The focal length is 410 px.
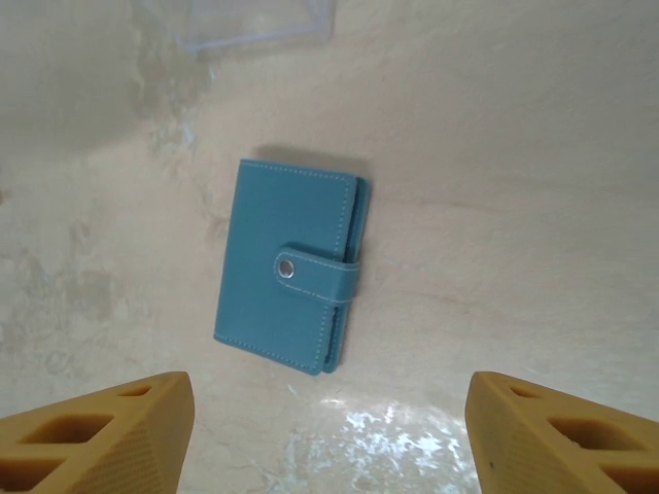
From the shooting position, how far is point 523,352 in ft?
0.57

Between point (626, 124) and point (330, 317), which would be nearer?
point (626, 124)

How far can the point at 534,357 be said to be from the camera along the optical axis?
17.0 centimetres

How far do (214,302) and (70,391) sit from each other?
205mm

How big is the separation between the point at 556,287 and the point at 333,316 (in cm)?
10.2

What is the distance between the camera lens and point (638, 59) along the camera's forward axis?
14.9 cm

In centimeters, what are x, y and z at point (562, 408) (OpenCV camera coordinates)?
(4.3, 3.0, 7.3)

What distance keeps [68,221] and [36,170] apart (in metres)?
0.07

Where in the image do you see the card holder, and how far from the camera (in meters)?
(289, 266), 0.207 meters

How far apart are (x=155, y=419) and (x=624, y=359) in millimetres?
167

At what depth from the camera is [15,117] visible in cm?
38.9

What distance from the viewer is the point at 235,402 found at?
25.9 cm

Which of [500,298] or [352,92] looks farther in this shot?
[352,92]

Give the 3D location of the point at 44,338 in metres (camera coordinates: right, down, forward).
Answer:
(-0.265, 0.088, 0.378)

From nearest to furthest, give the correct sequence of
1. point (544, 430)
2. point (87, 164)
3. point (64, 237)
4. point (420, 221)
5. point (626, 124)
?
point (544, 430)
point (626, 124)
point (420, 221)
point (87, 164)
point (64, 237)

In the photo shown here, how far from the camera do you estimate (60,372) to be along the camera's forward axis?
367 millimetres

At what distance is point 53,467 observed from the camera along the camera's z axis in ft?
0.19

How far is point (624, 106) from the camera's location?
0.15 m
